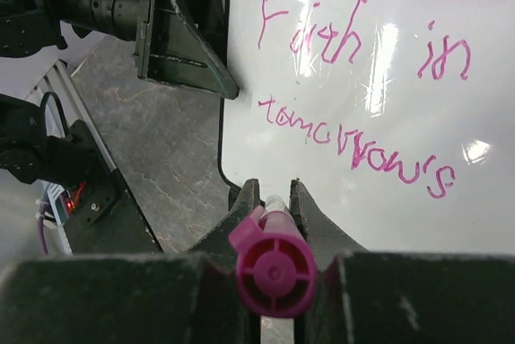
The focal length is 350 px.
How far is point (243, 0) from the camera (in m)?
0.289
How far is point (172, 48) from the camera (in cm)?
31.1
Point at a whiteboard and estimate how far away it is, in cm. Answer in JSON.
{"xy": [415, 105], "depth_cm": 22.7}
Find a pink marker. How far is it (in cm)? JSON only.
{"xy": [276, 271], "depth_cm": 6.1}
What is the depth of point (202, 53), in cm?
30.5
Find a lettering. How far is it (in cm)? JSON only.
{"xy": [366, 153], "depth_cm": 25.6}
